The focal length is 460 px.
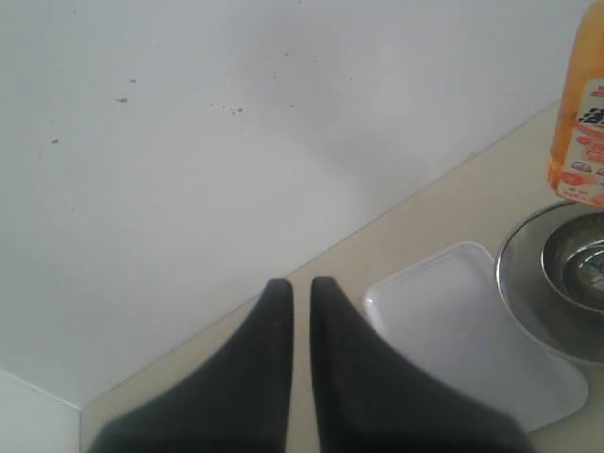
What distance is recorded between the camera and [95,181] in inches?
22.57

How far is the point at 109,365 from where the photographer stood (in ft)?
2.49

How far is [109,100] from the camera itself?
1.724 feet

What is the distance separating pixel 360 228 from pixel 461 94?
10.50 inches

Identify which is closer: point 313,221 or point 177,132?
point 177,132

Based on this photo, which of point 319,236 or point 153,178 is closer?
point 153,178

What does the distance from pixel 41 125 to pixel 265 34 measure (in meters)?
0.27

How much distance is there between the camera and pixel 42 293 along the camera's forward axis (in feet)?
2.09

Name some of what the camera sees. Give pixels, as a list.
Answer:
- bottle [583, 123]

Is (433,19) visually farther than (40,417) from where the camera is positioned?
No

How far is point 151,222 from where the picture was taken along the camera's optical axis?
0.63 meters

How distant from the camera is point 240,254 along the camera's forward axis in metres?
0.72

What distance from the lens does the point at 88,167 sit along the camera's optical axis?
0.56 meters

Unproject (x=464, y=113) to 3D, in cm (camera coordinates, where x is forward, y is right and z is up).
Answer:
(72.3, 25.5, 14.3)

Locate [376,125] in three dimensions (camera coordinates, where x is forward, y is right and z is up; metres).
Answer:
(0.670, 0.110, 0.117)

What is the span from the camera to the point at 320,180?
0.69m

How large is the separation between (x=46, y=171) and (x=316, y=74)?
34.3cm

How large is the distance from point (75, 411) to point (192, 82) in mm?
605
